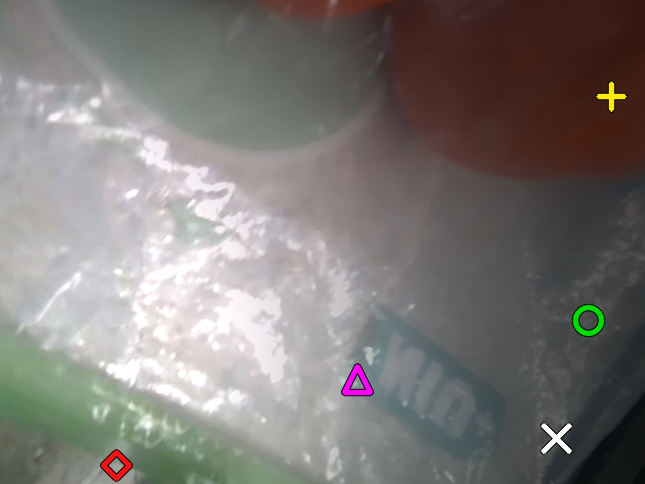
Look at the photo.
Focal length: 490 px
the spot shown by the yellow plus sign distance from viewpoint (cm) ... 11
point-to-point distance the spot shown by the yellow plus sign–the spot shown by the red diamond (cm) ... 12
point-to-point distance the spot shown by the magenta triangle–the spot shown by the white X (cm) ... 10
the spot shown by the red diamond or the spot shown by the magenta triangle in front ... spot shown by the red diamond
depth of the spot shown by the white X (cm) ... 20
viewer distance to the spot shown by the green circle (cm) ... 21
